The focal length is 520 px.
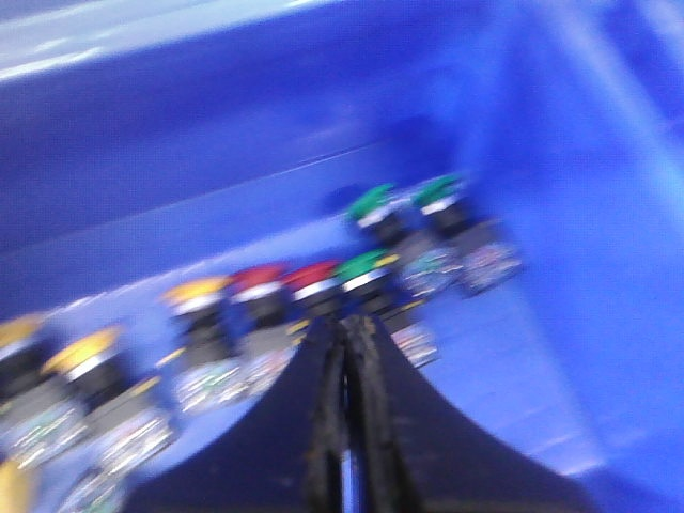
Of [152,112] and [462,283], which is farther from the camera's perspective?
[462,283]

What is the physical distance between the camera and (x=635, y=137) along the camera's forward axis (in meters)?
0.235

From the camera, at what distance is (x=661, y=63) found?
0.876ft

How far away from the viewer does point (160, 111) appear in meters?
0.253

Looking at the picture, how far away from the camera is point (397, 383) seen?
8.5 cm

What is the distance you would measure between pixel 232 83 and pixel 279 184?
110 millimetres

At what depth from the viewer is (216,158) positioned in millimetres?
309

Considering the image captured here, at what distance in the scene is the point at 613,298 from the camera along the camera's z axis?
11.11 inches

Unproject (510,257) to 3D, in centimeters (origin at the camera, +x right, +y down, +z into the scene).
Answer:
(10.8, 1.6, 33.8)

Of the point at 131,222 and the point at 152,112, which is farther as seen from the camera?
the point at 131,222

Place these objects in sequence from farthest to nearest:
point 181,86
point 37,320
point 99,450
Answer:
point 37,320 > point 99,450 > point 181,86

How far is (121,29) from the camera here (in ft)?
0.704

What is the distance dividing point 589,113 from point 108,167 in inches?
9.68

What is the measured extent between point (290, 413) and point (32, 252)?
306 mm

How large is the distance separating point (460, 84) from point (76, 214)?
24.4cm

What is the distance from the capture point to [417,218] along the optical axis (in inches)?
13.76

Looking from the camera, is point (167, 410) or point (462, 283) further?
point (462, 283)

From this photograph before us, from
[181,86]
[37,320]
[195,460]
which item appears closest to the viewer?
[195,460]

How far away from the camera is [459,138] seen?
1.234 feet

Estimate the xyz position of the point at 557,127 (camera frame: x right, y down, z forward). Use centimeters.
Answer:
(11.6, -5.7, 28.4)

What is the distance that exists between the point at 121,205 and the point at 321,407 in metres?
0.277

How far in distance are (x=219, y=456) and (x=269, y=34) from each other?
0.205 metres

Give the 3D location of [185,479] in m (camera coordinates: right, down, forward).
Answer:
(-0.017, 0.027, 0.058)
